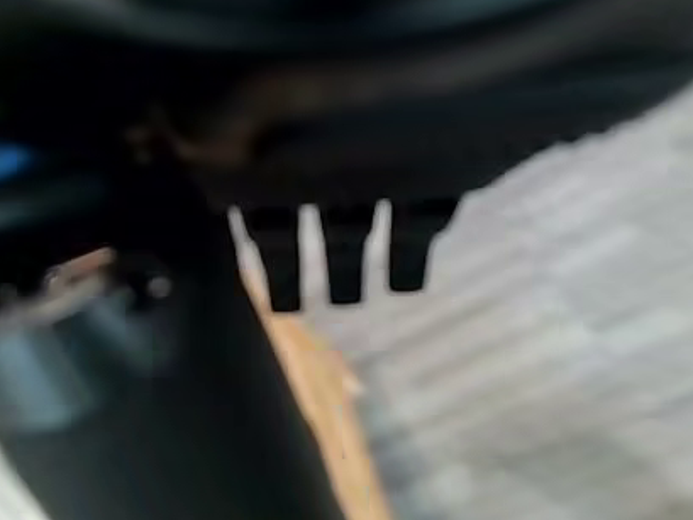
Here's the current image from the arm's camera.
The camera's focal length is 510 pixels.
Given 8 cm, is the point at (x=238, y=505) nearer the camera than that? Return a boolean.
true
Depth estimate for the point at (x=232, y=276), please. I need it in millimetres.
63
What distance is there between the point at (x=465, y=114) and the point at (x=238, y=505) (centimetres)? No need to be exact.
5
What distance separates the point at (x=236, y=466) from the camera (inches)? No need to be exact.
2
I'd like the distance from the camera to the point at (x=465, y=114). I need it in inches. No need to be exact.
2
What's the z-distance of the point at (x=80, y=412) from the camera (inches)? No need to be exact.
2
